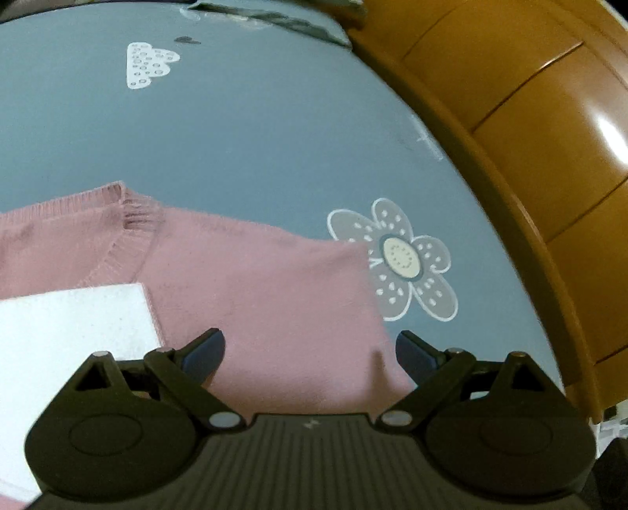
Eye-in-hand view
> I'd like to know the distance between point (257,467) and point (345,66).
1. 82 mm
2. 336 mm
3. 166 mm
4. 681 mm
4.
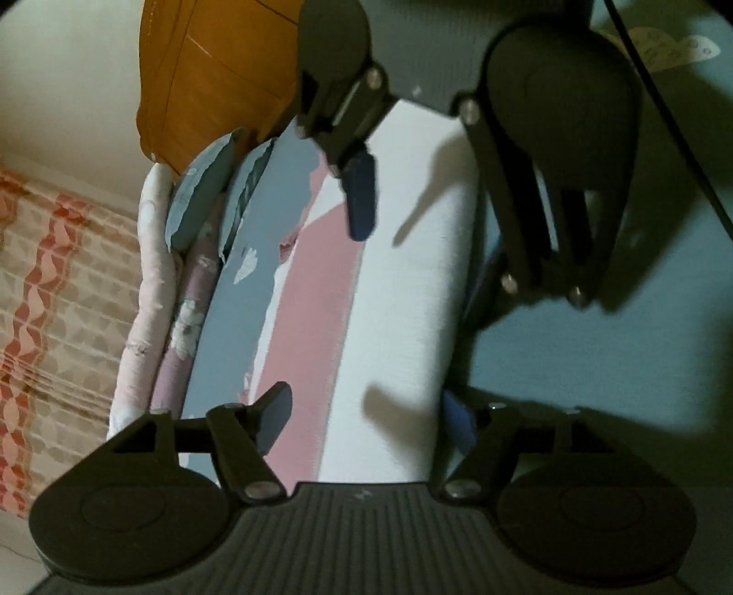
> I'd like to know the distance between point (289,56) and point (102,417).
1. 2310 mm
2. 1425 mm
1.
